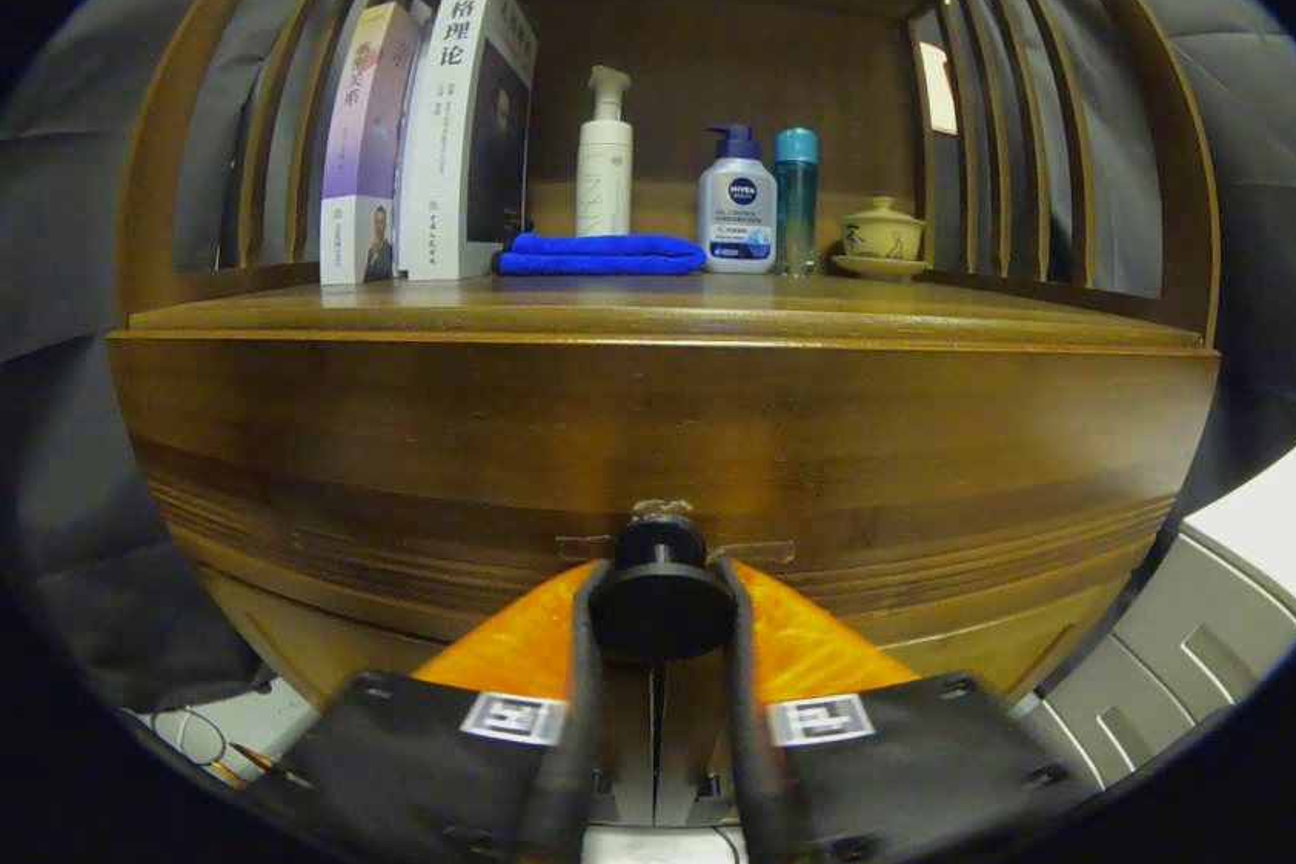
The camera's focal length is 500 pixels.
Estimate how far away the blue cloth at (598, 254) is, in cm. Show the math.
Physical size ≈ 12.8 cm
Edge pixels: (501, 254), (703, 254)
Size in pixels = 703 - 501 = 202 px
Depth = focal length · physical size / size in pixels = 500 · 12.8 / 202 = 31.7 cm
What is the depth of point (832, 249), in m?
0.46
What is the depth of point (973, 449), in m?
0.14
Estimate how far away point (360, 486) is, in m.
0.14
